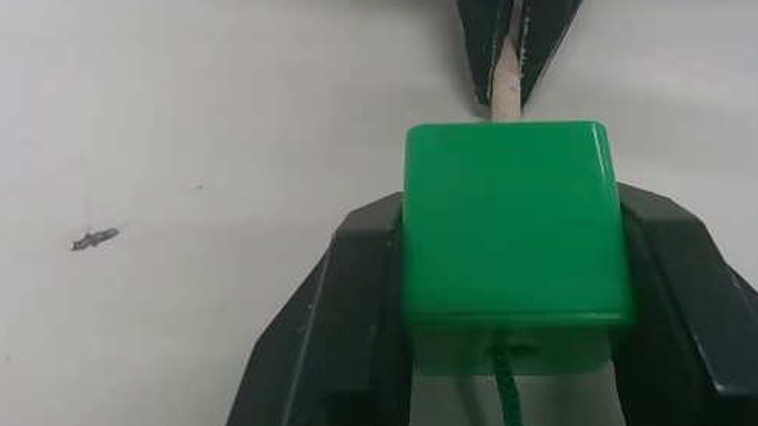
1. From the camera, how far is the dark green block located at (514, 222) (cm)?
7.6 cm
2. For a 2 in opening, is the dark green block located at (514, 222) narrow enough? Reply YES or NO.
YES
